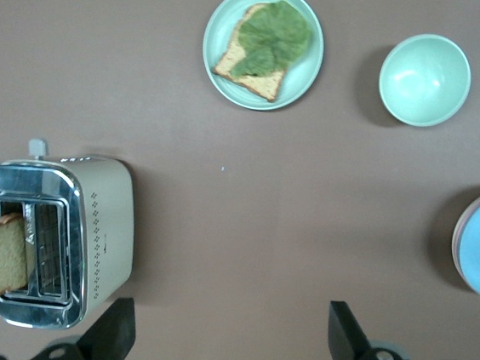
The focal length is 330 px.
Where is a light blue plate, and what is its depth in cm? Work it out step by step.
Pixel: (300, 76)
Edges: (202, 48), (323, 48)
Apparent size = 323 - 202 = 121 px
Physical size ~ 20.2 cm
Distance = focal length * physical size / apparent size = 330 * 20.2 / 121 = 55.1 cm
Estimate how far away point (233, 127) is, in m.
0.59
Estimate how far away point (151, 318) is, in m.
0.66
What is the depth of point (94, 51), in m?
0.59
